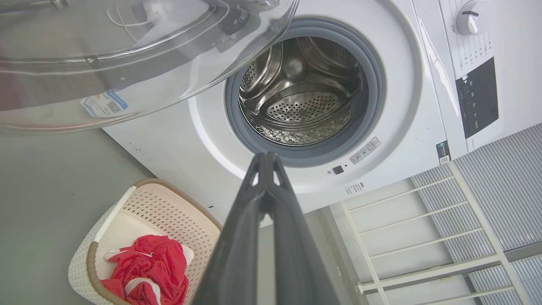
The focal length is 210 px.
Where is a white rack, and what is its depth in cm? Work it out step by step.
Location: (437, 272)
Opposite edges: (371, 276), (492, 231)
Span in the image = √((492 − 371)² + (276 − 231)²) = 129 px
Real span ≈ 92.1 cm
Depth = focal length × real span ÷ span in the image = 210 × 92.1 ÷ 129 = 149.9 cm
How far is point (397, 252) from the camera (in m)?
1.665
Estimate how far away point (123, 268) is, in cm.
41.6
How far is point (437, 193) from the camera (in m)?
1.579
